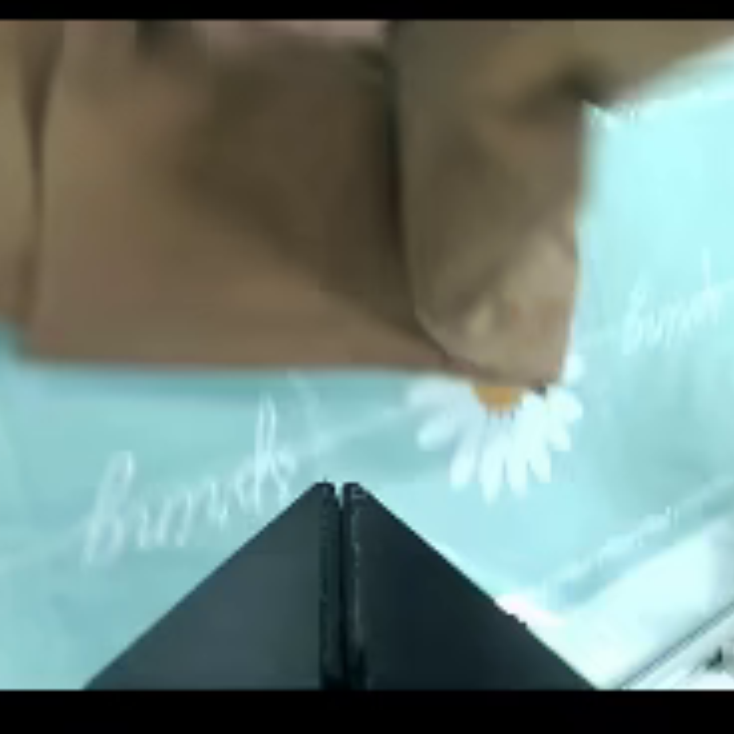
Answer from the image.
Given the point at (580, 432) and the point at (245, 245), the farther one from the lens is the point at (580, 432).
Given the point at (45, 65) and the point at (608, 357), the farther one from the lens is the point at (608, 357).
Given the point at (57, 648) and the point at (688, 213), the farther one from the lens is the point at (688, 213).
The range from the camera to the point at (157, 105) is 36.2 centimetres.
